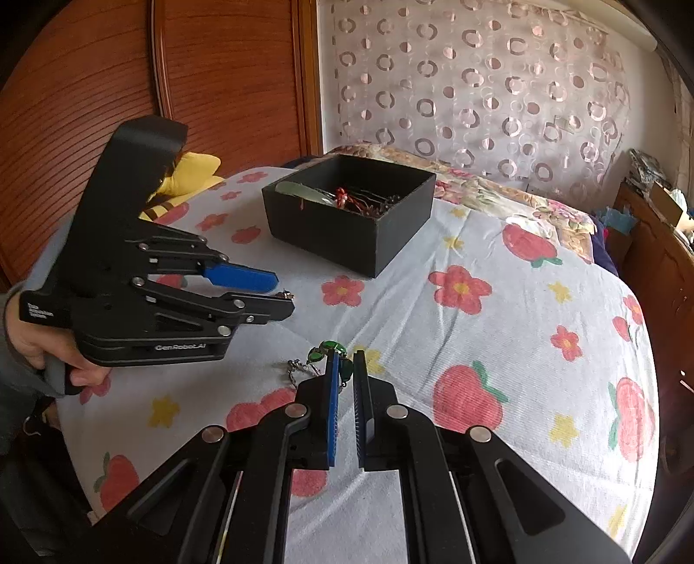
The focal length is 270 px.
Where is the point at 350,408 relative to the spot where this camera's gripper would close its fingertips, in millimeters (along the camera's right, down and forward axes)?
(2, 30, 14)

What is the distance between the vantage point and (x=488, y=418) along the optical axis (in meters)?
0.130

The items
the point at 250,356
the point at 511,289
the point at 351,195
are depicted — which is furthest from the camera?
the point at 351,195

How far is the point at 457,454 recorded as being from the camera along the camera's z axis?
0.213 feet

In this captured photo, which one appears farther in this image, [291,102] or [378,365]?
[291,102]

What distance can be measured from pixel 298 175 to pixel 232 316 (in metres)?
0.184

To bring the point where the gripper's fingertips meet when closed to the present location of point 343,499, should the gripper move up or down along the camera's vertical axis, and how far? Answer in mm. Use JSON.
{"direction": "down", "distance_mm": 67}

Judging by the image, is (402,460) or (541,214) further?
(541,214)

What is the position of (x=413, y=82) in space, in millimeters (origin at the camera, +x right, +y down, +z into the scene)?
(486, -1514, 1433)

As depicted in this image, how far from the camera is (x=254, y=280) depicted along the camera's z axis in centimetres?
19.5

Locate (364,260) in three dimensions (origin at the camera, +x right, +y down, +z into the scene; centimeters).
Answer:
(1.5, -2.5, 20.9)

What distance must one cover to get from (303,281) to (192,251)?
0.093 metres

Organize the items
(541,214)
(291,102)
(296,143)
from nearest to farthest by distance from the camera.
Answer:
(541,214)
(291,102)
(296,143)

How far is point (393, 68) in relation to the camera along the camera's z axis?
1.418 meters

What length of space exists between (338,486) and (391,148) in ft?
4.823

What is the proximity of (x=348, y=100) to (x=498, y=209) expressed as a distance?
161.3cm

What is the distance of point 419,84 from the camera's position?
4.681 ft

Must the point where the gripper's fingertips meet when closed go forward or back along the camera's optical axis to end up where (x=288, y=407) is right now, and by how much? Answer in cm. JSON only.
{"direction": "back", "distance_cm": 5.1}

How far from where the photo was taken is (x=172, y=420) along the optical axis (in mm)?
132

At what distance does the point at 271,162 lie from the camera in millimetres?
1088

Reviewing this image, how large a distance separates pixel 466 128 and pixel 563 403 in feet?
6.490

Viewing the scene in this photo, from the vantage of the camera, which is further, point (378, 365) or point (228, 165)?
point (228, 165)

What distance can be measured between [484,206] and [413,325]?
926 mm

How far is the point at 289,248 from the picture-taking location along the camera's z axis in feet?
0.836

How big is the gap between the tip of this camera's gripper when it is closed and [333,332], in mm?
54

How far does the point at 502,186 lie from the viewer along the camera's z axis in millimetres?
1035

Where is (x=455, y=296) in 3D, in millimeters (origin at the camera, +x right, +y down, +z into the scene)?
(88, 3, 202)
